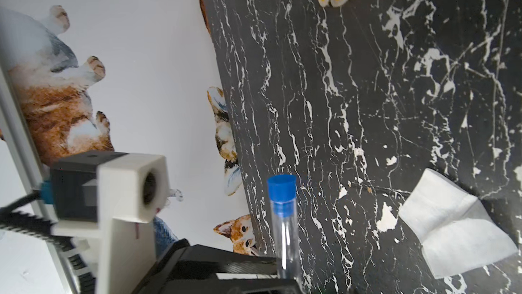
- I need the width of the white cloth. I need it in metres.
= 0.070
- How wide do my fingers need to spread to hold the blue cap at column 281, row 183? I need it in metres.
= 0.015
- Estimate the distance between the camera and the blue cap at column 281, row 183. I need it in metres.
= 0.129
